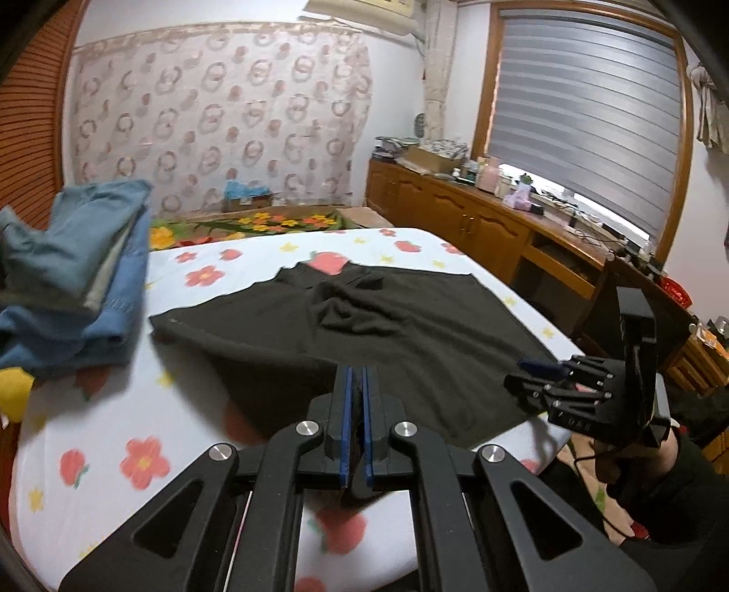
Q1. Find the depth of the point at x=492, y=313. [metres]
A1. 0.337 metres

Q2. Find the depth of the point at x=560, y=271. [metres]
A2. 1.048 metres

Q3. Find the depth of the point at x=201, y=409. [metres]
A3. 0.181 metres

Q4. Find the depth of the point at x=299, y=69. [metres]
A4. 1.418 metres

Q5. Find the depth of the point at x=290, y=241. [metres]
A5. 0.436 metres

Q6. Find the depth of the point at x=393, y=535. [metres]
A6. 0.130 metres

